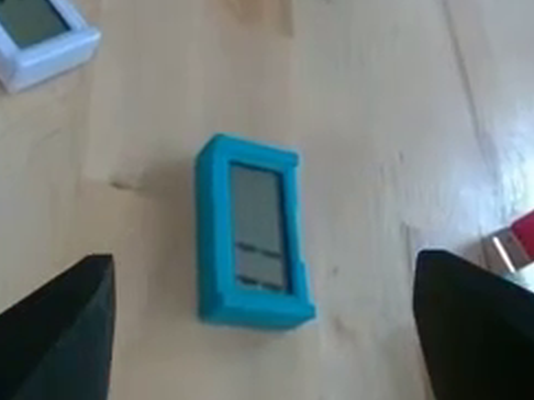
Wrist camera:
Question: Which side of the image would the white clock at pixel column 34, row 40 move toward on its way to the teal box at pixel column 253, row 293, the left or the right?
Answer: right

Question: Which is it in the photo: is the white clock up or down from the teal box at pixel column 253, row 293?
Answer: up

